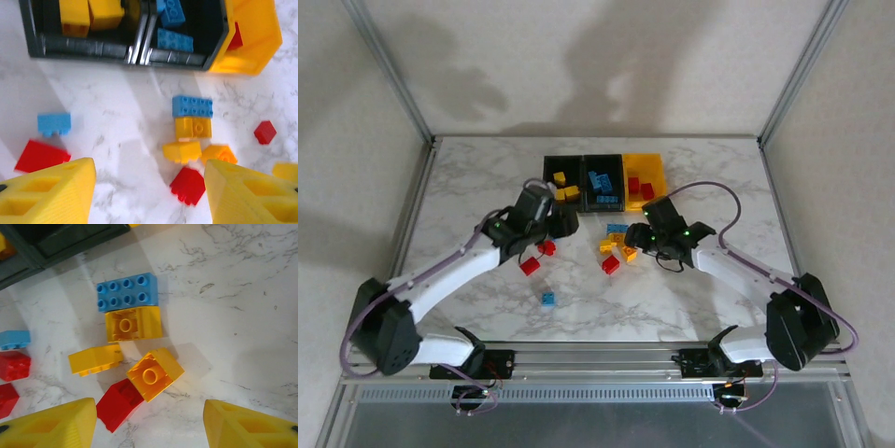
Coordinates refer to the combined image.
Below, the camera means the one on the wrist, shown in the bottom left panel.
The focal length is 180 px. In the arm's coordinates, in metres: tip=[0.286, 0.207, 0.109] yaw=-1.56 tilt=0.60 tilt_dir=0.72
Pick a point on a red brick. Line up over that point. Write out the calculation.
Red brick: pixel (120, 398)
Going straight down, the gripper lands at: (190, 375)
Gap right in the picture ≈ -0.060 m
Gap up in the picture ≈ -0.020 m
Picture right, in the arm's axes = (cos(yaw), sin(yaw)) = (cos(-1.56), sin(-1.56)) = (0.011, -1.000)
Picture up, in the arm's axes = (-sin(yaw), cos(yaw)) = (1.000, 0.011)
Move = gap right × picture right + gap up × picture up = -0.060 × (0.011, -1.000) + (-0.020) × (1.000, 0.011) = (-0.021, 0.060) m
Goal = tip + move = (0.286, 0.207) + (-0.021, 0.060) = (0.265, 0.267) m
Length of the move = √((-0.021)² + 0.060²) = 0.064 m
Already lined up (within 0.02 m)? 0.064 ≥ 0.02, so no
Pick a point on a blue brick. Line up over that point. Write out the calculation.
Blue brick: pixel (126, 292)
Going straight down, the gripper lands at: (190, 375)
Gap right in the picture ≈ -0.059 m
Gap up in the picture ≈ 0.083 m
Picture right, in the arm's axes = (cos(yaw), sin(yaw)) = (cos(-1.56), sin(-1.56)) = (0.011, -1.000)
Picture up, in the arm's axes = (-sin(yaw), cos(yaw)) = (1.000, 0.011)
Move = gap right × picture right + gap up × picture up = -0.059 × (0.011, -1.000) + 0.083 × (1.000, 0.011) = (0.082, 0.060) m
Goal = tip + move = (0.286, 0.207) + (0.082, 0.060) = (0.368, 0.267) m
Length of the move = √(0.082² + 0.060²) = 0.102 m
Already lined up (within 0.02 m)? 0.102 ≥ 0.02, so no
